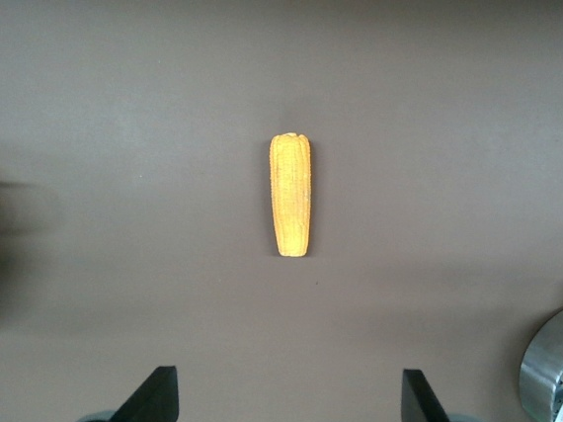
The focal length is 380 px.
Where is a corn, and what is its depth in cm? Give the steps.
Location: (290, 173)
Opposite edges: (289, 134), (293, 256)
Apparent size = sqrt((293 - 289)**2 + (256 - 134)**2) = 122 px
True size ~ 15.3 cm
Depth = focal length * true size / apparent size = 380 * 15.3 / 122 = 47.7 cm
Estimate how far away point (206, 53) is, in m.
0.489
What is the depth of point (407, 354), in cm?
55.3
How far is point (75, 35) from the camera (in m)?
0.481
